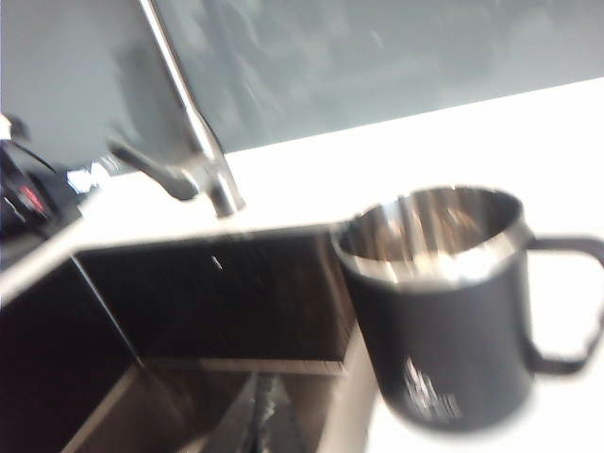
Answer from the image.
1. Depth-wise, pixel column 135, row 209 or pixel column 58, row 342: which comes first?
pixel column 58, row 342
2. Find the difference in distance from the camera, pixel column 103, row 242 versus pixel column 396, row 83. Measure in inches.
3.6 in
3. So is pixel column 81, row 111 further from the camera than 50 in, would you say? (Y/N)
N
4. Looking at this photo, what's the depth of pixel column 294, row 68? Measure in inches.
20.8 in
